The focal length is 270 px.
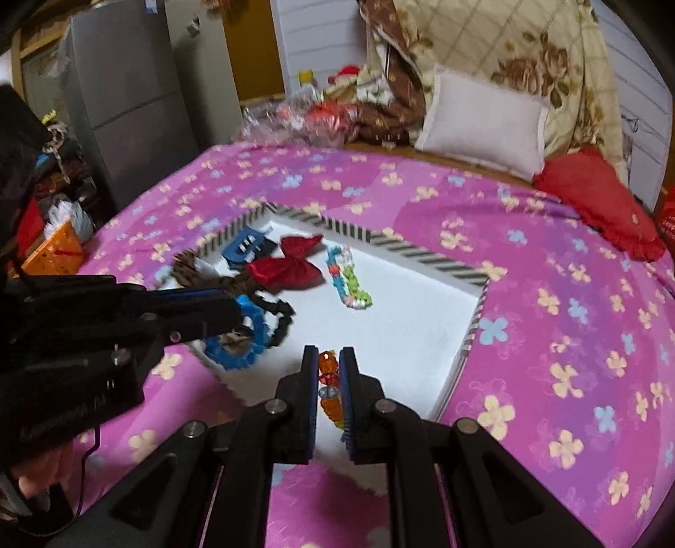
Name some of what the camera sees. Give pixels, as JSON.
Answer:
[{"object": "orange bead bracelet", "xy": [328, 382]}]

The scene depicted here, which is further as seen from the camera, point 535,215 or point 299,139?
point 299,139

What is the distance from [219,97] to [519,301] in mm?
1718

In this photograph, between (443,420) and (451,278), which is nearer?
(443,420)

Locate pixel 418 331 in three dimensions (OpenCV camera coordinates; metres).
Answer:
(0.078, 0.054, 0.242)

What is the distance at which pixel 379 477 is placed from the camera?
0.493ft

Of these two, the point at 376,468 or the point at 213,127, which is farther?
the point at 213,127

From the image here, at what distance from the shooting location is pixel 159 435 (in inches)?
6.80

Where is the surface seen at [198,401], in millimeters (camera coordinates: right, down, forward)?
(-128, 118, 202)

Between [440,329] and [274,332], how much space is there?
0.162m

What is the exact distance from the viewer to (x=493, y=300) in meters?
0.262

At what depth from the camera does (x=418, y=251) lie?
0.279m

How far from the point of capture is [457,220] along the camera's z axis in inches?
14.63

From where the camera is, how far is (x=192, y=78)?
1.167 metres

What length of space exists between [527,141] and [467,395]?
29.90 inches

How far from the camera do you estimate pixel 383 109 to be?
71.0 cm

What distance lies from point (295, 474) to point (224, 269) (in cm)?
26.4

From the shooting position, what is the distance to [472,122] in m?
0.620
